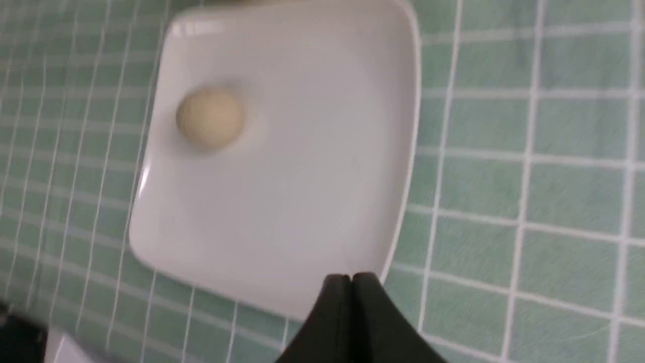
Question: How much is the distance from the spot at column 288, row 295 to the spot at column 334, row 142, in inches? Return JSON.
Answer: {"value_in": 4.6}

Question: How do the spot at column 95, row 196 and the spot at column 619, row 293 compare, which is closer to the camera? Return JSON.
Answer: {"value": "spot at column 619, row 293"}

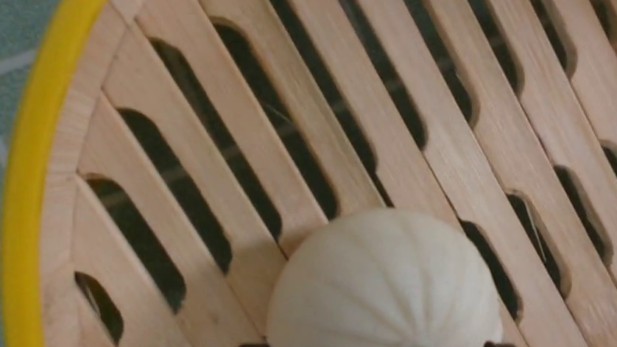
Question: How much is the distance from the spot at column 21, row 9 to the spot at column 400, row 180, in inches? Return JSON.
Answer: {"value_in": 4.0}

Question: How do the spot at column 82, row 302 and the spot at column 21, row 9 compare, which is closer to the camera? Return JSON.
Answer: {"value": "spot at column 82, row 302"}

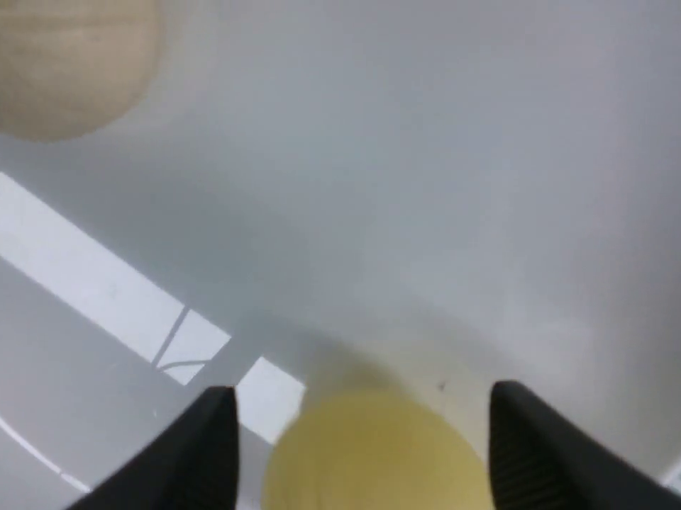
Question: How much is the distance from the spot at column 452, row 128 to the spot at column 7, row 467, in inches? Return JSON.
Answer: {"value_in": 6.8}

